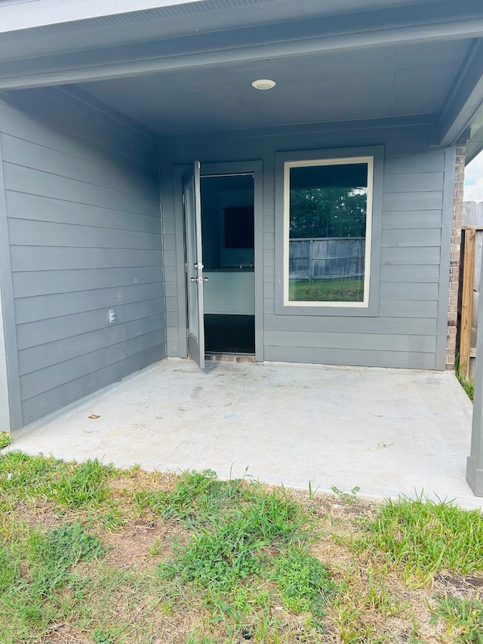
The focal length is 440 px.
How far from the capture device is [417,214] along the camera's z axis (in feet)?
13.8

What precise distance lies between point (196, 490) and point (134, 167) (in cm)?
322

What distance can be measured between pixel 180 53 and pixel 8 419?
2.35m

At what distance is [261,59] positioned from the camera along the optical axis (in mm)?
2156

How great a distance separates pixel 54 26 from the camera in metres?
2.02

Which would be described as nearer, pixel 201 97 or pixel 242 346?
pixel 201 97

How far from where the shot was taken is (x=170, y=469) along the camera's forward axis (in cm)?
241

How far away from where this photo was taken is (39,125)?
296 centimetres

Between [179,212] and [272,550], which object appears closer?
[272,550]

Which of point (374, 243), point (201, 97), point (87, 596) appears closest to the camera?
point (87, 596)

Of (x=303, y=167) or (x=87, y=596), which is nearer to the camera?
(x=87, y=596)

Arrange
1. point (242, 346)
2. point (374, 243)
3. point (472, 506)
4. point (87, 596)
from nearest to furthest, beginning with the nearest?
1. point (87, 596)
2. point (472, 506)
3. point (374, 243)
4. point (242, 346)

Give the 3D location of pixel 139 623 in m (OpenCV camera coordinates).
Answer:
(-0.33, 0.98, 1.43)

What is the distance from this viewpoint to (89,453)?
104 inches

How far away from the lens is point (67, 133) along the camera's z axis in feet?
10.6

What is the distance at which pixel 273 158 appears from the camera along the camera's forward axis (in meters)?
4.45

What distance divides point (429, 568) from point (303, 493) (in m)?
0.67

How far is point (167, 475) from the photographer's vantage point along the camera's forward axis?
7.69 ft

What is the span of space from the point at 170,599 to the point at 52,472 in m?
1.16

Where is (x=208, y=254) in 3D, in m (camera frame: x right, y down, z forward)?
(-0.63, -1.29, 8.45)

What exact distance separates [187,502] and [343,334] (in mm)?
2833

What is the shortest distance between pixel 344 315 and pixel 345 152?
62.9 inches

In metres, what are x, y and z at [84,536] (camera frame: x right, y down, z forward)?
(-0.66, 0.90, 1.83)
